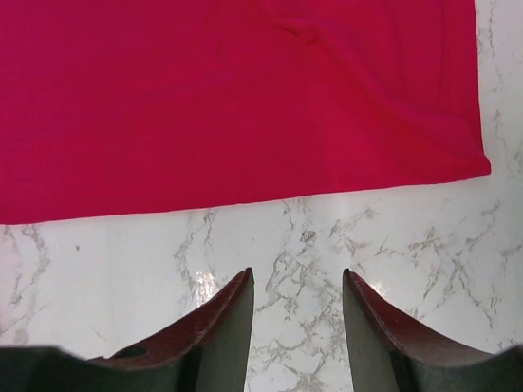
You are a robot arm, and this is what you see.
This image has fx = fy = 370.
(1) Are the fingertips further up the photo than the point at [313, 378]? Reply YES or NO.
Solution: YES
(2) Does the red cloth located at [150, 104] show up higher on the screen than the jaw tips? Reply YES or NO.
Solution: YES
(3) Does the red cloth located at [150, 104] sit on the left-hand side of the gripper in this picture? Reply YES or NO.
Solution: YES
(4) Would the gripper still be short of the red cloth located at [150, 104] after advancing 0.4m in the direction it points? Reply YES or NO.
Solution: NO
